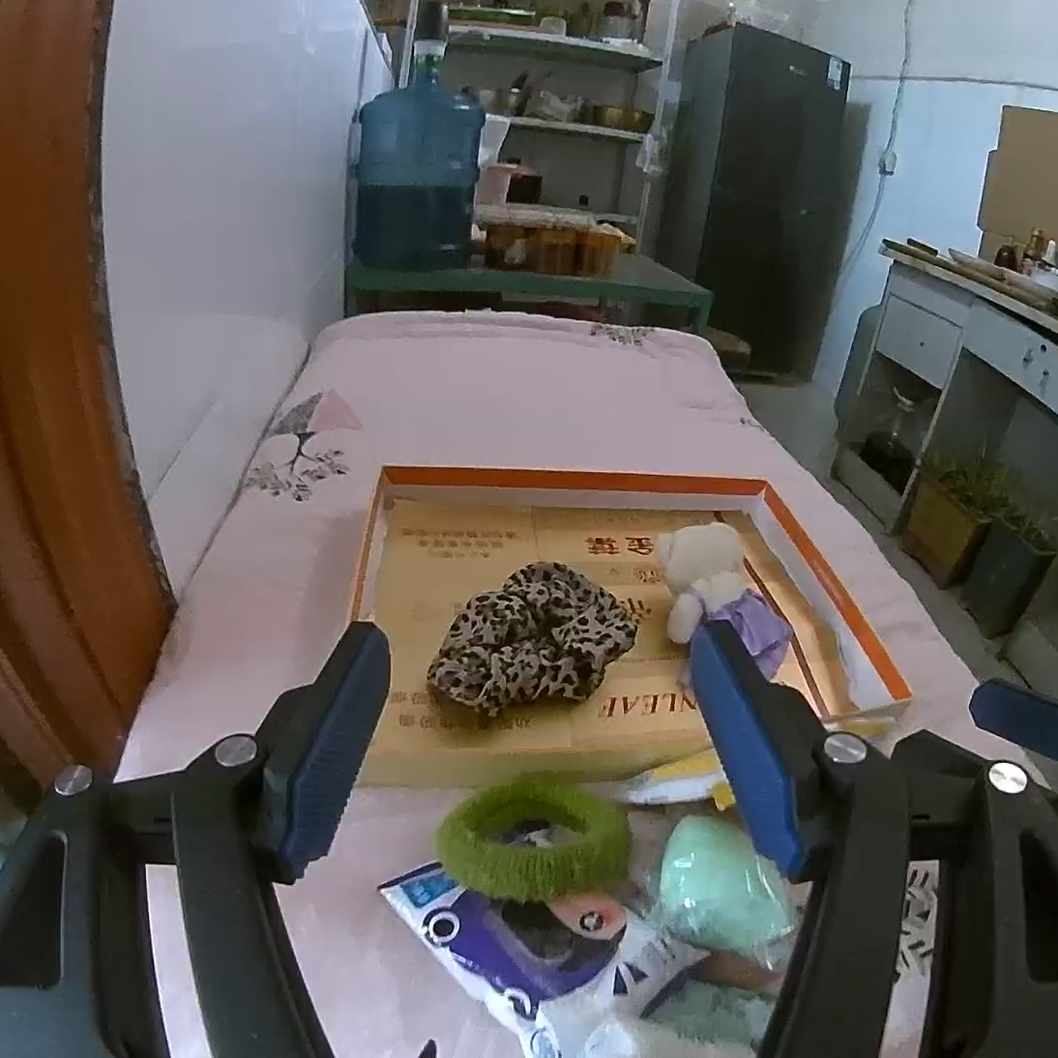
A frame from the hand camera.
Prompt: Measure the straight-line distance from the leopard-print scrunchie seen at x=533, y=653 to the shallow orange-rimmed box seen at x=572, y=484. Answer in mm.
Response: 168 mm

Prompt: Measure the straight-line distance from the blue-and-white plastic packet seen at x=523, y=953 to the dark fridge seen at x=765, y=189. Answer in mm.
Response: 2455 mm

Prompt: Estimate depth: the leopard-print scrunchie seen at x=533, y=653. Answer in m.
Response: 0.289 m

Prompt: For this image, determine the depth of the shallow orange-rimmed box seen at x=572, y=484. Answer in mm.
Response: 433 mm

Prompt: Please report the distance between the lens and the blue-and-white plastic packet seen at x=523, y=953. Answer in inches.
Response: 5.9 in

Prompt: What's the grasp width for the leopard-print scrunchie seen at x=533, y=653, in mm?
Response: 86 mm

